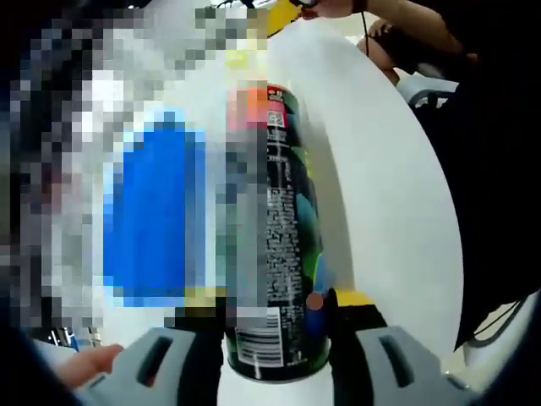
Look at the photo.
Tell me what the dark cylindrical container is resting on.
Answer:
The dark cylindrical container is resting on the white table.
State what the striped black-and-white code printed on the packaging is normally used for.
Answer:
It is a barcode, normally scanned to identify a product, such as at a checkout.
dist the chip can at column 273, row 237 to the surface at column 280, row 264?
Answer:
13 millimeters.
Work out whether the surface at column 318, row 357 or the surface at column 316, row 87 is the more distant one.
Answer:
The surface at column 316, row 87.
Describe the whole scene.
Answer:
A dark cylindrical container with a printed label and a barcode lies on a white table, between the jaws of a gripper with yellow parts. A person's arm is visible at the top, and fingers show at the lower left. Much of the left side is pixelated, including a bright blue shape.
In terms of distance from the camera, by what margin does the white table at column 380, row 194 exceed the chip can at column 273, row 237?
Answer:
45 millimeters.
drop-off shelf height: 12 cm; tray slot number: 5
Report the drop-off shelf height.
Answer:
The drop-off shelf height is 12 cm.
